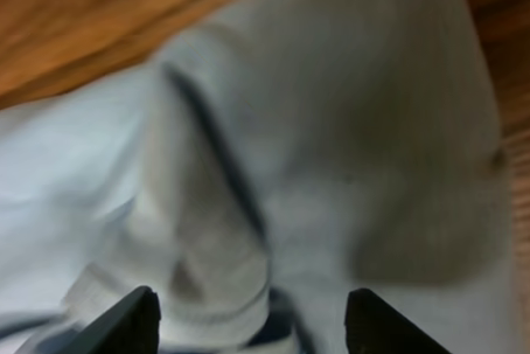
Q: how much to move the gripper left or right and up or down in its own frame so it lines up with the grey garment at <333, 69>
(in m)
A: right: 0.022 meters, then up: 0.054 meters
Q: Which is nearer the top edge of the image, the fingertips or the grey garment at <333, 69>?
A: the grey garment at <333, 69>
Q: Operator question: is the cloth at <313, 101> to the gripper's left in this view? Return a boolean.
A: false
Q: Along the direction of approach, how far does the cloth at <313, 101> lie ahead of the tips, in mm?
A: 31 millimeters
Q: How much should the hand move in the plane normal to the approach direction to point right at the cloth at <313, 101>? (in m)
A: right: 0.017 meters, then up: 0.045 meters
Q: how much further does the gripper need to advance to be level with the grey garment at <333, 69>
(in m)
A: 0.030 meters
